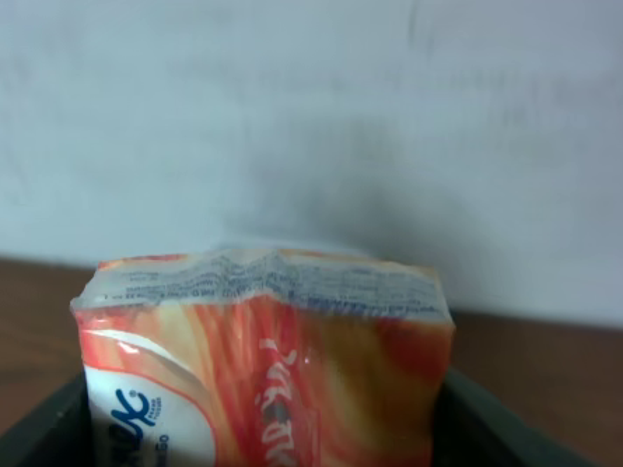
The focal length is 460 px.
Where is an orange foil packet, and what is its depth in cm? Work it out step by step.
Position in the image: (265, 351)
Opposite edges: (85, 367), (447, 364)
Span in pixels = √((447 − 85)² + (367 − 364)²) = 362 px
Real span ≈ 6.0 cm
Depth = focal length × real span ÷ span in pixels = 460 × 6.0 ÷ 362 = 7.6 cm
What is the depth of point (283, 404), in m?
0.073
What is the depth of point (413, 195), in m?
0.204
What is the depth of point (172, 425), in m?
0.075
